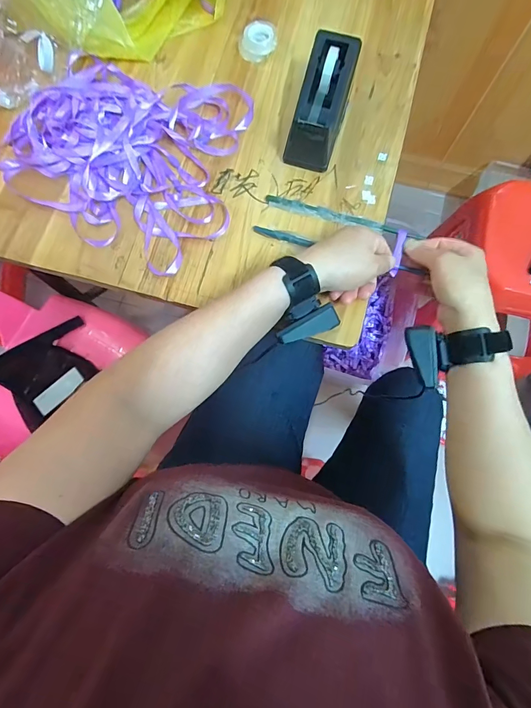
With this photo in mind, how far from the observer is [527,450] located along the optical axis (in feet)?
1.100

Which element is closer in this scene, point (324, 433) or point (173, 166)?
point (173, 166)

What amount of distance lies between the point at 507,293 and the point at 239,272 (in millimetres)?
594

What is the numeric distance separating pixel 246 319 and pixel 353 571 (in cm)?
22.4

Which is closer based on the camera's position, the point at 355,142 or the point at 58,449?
the point at 58,449

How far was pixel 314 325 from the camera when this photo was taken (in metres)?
0.398

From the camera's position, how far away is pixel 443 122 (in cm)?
106.2

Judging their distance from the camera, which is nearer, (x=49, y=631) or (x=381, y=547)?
(x=49, y=631)

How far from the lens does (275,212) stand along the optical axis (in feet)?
1.532

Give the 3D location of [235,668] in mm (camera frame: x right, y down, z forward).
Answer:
(-13, 142, 164)

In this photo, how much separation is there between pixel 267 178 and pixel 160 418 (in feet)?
1.119

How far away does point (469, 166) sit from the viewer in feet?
3.928

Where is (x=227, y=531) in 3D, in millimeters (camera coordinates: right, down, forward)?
(-25, 116, 238)

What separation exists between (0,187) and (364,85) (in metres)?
0.517

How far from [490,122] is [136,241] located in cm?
112.0

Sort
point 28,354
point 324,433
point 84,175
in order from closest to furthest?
point 84,175, point 28,354, point 324,433

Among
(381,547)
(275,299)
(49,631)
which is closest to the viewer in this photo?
(49,631)

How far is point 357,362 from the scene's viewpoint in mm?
1033

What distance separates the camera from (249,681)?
0.161 m

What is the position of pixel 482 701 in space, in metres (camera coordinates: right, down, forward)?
(0.102, 0.164, 0.172)

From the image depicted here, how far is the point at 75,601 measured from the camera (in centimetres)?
17.9

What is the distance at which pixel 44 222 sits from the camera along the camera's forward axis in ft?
1.541

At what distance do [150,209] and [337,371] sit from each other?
2.283 ft
